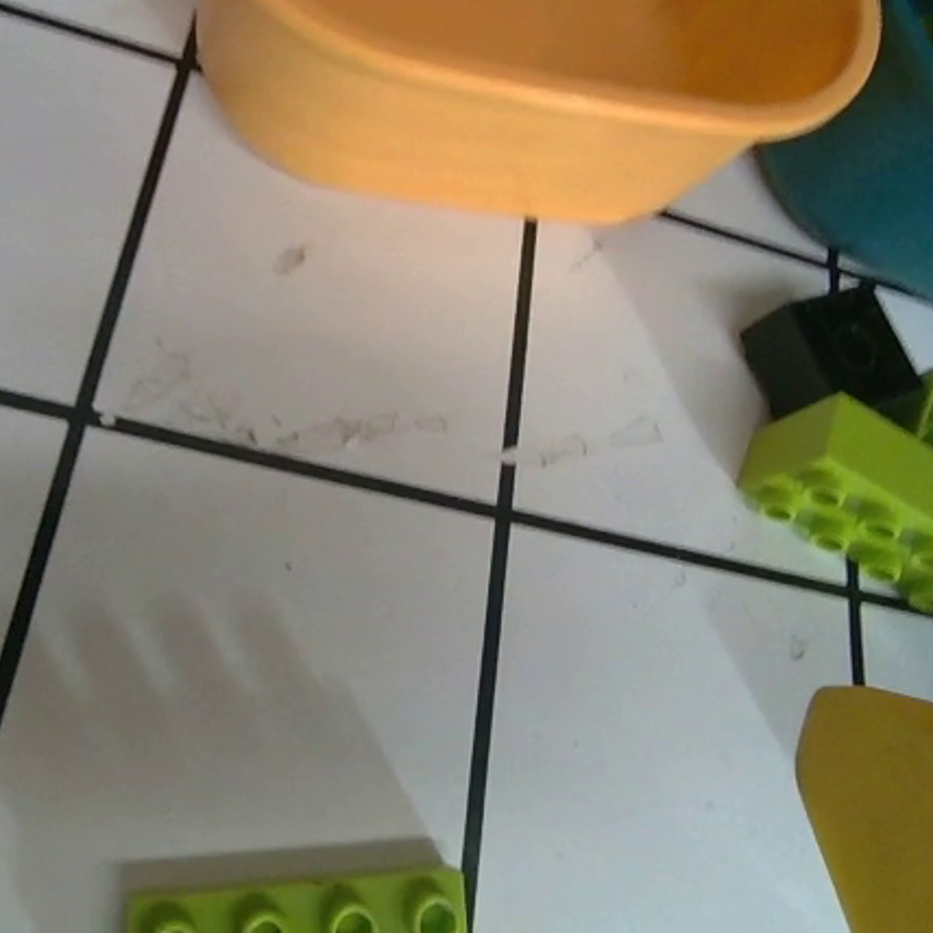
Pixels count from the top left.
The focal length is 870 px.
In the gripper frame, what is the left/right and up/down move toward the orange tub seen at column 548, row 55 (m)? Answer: 0.053 meters to the right; 0.055 meters up
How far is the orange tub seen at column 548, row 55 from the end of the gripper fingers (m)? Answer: 0.219 meters
